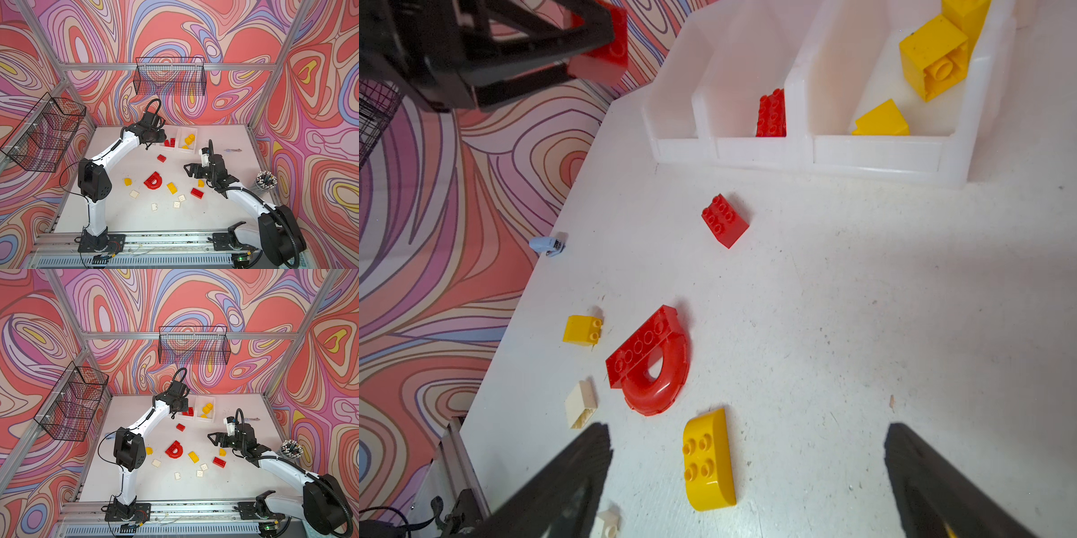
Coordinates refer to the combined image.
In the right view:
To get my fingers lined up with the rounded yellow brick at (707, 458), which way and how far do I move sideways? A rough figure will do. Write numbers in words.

left: thirty-one millimetres

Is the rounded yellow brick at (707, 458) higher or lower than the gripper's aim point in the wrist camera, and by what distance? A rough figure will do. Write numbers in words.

down: one hundred thirty-six millimetres

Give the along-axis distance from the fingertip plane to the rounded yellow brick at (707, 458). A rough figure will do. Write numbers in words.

eighty-three millimetres

